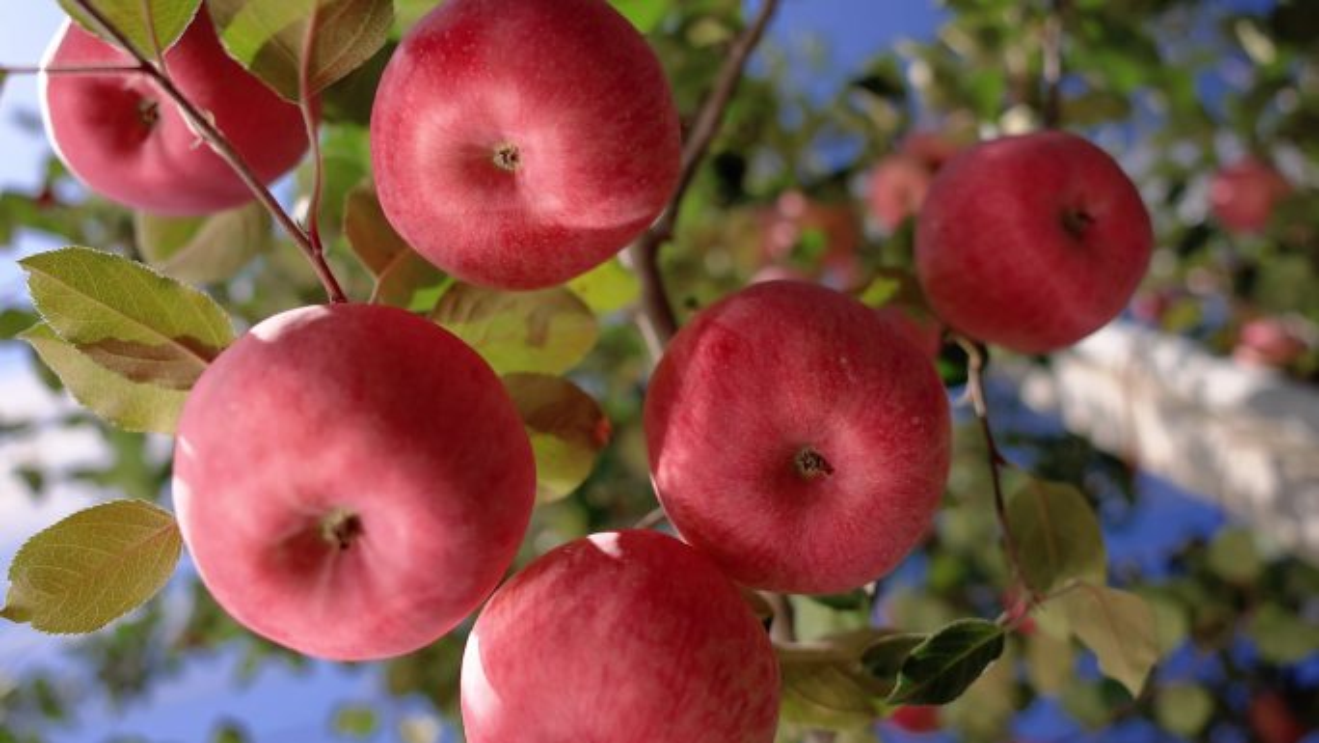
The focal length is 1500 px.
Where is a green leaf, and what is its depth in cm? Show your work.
Location: (128, 315)
Opposite edges: (20, 261), (218, 354)
Span in pixels = √((218 − 20)² + (354 − 261)²) = 219 px
Real span ≈ 5.0 cm
Depth = focal length × real span / span in pixels = 1500 × 5.0 / 219 = 34.2 cm
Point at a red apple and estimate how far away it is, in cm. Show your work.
Location: (351, 479)
Opposite edges: (186, 410), (513, 552)
Span in pixels = √((513 − 186)² + (552 − 410)²) = 357 px
Real span ≈ 7.3 cm
Depth = focal length × real span / span in pixels = 1500 × 7.3 / 357 = 30.7 cm
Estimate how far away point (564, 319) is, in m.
0.40
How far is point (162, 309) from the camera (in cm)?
34.5
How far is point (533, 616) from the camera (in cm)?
33.2
